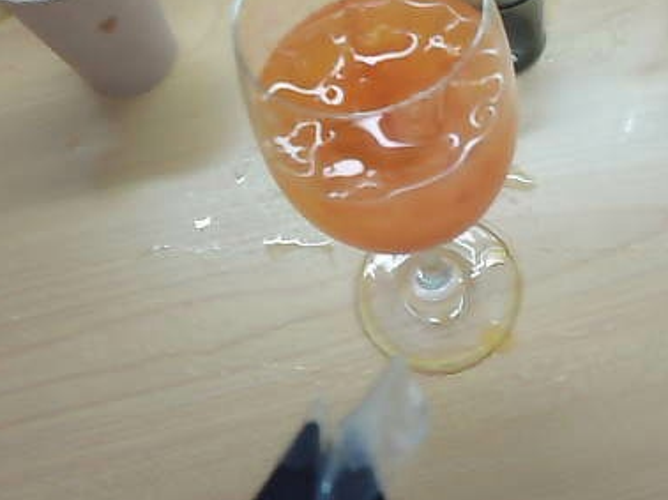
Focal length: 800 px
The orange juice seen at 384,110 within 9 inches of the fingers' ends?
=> yep
